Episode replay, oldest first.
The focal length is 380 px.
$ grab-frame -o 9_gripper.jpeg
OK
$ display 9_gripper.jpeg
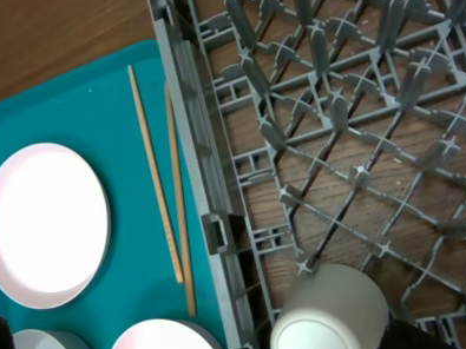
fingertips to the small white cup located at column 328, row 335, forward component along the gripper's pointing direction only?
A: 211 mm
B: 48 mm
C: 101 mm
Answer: C
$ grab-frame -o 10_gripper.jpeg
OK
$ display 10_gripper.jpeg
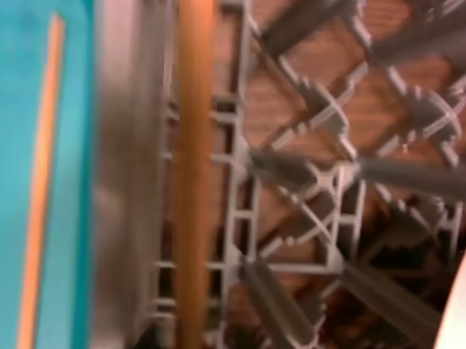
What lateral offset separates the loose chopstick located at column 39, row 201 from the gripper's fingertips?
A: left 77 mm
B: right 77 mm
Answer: A
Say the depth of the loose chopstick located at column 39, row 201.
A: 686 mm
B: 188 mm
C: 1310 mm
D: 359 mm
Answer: B
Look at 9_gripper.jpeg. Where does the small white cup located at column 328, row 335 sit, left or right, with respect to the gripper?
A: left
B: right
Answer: B
